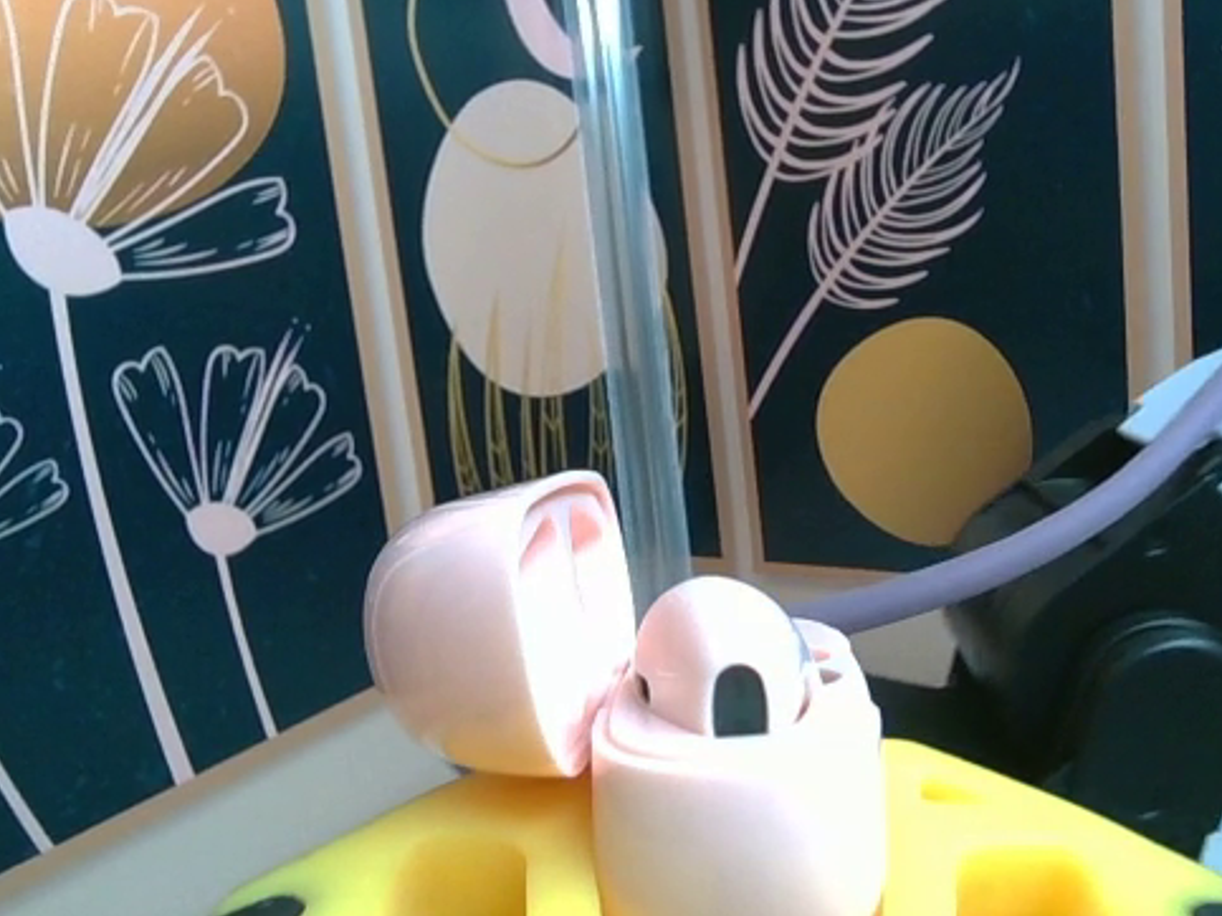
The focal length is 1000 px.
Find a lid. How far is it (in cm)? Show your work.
Position in the image: (499, 621)
Edges: (479, 498), (525, 775)
Span in pixels = sqrt((525 - 479)^2 + (775 - 498)^2) = 281 px
Real span ≈ 2.0 cm
Distance from the camera = focal length * real span / span in pixels = 1000 * 2.0 / 281 = 7.1 cm
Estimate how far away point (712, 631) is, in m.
0.069
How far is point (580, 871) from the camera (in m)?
0.066
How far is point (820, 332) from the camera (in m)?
0.809
